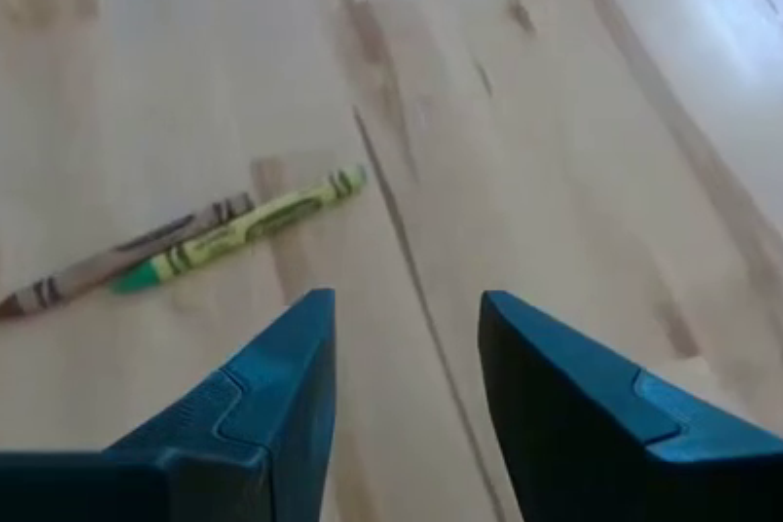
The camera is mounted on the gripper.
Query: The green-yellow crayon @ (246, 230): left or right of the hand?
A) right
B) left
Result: B)
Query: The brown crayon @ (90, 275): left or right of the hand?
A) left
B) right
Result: A)
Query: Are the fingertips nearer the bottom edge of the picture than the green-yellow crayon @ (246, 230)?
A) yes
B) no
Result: A)
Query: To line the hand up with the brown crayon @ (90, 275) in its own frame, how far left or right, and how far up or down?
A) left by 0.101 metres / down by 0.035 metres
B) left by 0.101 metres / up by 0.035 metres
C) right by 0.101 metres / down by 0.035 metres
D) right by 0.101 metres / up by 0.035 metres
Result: A)
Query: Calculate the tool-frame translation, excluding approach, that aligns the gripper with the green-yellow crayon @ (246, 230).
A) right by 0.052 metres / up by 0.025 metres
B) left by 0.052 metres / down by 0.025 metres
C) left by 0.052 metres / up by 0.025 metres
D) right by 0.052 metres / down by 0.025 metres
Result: B)
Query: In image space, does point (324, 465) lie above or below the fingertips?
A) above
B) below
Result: B)
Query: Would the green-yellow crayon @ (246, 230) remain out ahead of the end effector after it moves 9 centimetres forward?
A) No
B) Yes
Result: B)
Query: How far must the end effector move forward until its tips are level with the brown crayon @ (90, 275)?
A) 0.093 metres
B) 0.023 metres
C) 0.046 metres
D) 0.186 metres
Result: A)
